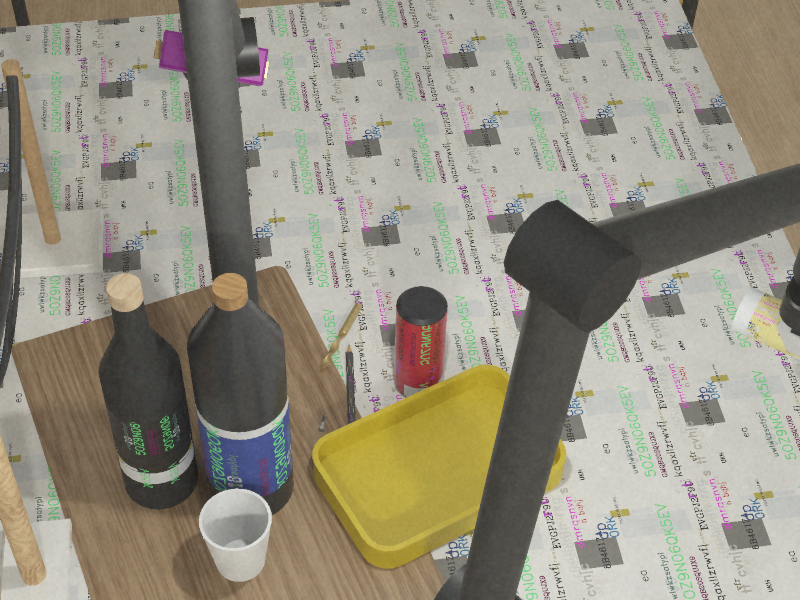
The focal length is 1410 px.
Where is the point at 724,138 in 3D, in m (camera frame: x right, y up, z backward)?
(0.417, 0.208, -1.810)

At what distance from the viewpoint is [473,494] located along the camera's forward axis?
4.744ft

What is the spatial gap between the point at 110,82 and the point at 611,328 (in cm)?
74.6

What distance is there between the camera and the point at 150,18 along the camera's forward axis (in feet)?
6.38

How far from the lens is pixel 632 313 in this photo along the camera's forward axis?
1.61m

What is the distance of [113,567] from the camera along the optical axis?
1.39 meters

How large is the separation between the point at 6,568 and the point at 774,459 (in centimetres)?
79.2

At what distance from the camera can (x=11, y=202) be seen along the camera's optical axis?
140.2cm

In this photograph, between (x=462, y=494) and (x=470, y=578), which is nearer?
(x=470, y=578)

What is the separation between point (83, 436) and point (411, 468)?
34.9 centimetres

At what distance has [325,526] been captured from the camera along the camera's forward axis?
4.663 feet

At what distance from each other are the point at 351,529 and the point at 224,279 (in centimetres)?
32.2

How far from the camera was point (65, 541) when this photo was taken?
1.39 m

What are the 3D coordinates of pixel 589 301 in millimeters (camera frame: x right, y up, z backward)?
(115, -1, -851)

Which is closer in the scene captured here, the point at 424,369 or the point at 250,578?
the point at 250,578

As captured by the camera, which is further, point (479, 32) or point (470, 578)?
point (479, 32)

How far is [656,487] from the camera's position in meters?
1.46
